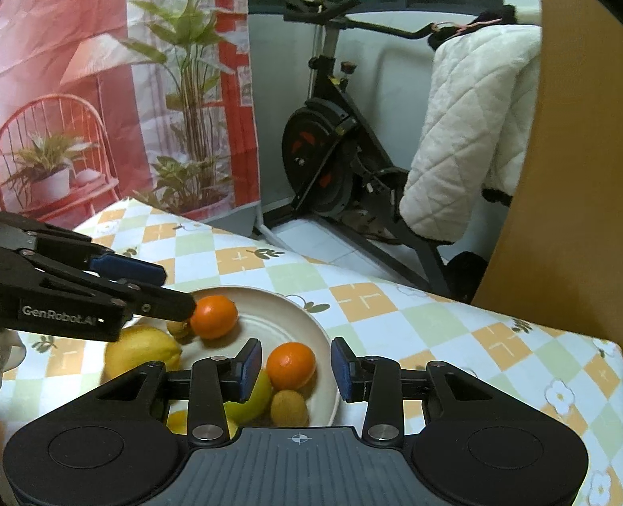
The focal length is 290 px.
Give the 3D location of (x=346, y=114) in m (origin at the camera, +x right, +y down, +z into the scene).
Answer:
(0.127, -0.486, 0.960)

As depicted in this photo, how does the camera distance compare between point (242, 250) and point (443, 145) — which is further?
point (443, 145)

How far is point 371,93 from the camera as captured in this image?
115.3 centimetres

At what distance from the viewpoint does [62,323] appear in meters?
0.086

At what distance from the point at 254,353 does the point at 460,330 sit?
228 millimetres

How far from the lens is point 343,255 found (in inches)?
46.99

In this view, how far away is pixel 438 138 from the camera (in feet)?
1.692

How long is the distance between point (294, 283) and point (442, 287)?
0.726m

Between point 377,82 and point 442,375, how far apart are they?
1.304 m

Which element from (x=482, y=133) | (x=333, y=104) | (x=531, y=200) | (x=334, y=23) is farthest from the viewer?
(x=333, y=104)

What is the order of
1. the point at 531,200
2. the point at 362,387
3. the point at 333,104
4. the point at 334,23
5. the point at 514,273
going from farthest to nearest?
the point at 333,104
the point at 334,23
the point at 514,273
the point at 531,200
the point at 362,387

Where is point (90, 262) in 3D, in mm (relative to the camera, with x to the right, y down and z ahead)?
(-145, 3, 158)

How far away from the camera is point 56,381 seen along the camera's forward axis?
197mm

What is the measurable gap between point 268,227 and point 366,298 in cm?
104.6

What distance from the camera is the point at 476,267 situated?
3.147ft

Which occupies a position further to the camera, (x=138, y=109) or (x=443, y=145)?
(x=138, y=109)

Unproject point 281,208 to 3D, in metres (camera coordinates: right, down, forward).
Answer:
(-0.141, -0.209, 1.395)

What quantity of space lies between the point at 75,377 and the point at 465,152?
659 millimetres

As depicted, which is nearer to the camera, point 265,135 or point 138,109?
point 138,109

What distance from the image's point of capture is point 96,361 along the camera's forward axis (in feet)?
0.742

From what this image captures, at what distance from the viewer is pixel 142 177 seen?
2.718 feet

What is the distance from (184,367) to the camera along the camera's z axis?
224 mm

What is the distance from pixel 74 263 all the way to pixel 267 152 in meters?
1.315
